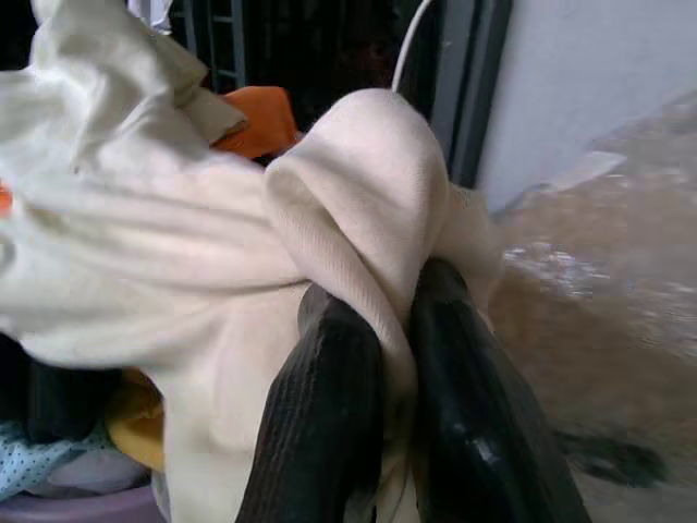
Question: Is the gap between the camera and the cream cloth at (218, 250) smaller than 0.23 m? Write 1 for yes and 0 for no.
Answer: 1

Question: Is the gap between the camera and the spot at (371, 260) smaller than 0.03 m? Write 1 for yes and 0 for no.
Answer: 0

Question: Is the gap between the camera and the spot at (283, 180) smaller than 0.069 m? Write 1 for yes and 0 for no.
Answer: 0

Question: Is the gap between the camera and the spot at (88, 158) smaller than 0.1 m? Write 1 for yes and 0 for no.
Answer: 0

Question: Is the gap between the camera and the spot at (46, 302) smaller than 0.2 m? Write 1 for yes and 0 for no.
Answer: 1

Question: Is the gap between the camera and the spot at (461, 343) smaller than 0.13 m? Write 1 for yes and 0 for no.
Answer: 1

